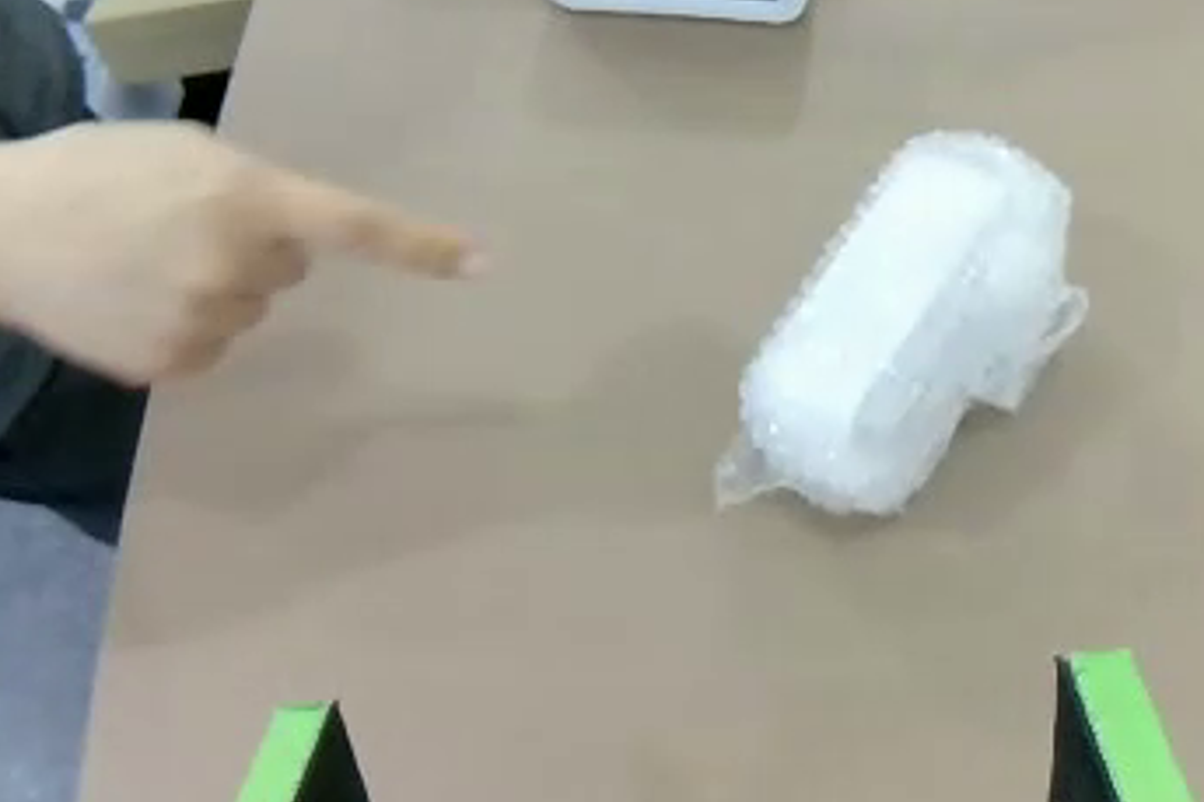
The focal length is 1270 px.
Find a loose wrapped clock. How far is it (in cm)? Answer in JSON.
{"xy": [911, 323], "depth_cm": 46.1}
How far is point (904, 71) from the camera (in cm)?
61.1
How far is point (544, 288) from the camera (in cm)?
57.7
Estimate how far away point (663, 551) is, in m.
0.52
